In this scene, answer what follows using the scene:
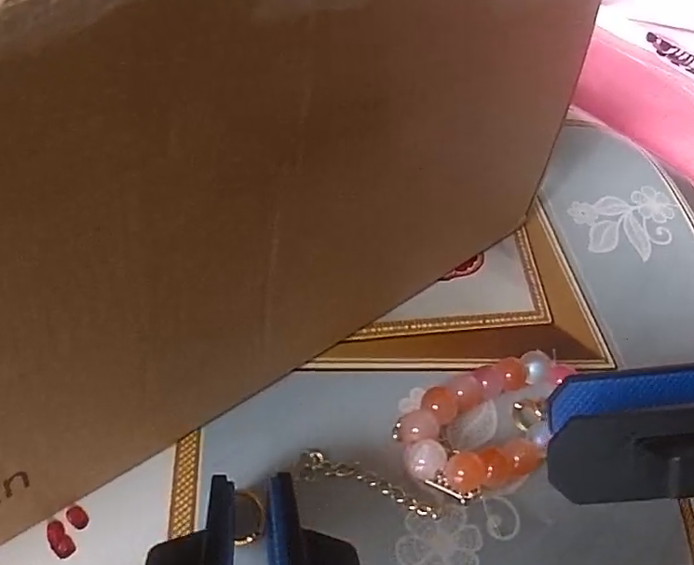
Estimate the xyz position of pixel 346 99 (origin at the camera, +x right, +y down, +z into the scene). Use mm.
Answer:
(1, -34, 104)

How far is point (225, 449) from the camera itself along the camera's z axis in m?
0.136

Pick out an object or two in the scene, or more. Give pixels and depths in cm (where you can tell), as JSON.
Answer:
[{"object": "small gold ring", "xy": [248, 522]}, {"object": "torn cardboard box", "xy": [53, 244], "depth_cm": 7.4}, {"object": "gold chain", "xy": [371, 481]}, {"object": "patterned tablecloth", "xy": [437, 552], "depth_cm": 12.5}]

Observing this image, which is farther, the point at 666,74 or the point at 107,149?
the point at 666,74

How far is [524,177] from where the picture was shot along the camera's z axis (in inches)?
7.91

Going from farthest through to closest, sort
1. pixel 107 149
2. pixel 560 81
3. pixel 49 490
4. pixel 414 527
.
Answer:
pixel 560 81
pixel 414 527
pixel 49 490
pixel 107 149

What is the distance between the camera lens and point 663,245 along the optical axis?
0.746ft

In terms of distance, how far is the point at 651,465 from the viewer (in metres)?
0.096

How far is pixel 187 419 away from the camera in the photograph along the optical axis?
0.430 feet

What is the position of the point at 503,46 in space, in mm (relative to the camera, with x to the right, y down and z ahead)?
(42, -61, 135)

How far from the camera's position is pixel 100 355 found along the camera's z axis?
0.096m

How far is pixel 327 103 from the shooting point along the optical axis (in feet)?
0.330

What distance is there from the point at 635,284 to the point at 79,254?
0.209 m

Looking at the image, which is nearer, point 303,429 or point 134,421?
point 134,421

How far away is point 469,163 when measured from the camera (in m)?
0.160

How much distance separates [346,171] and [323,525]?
80mm

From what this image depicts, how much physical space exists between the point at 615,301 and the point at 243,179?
0.550ft
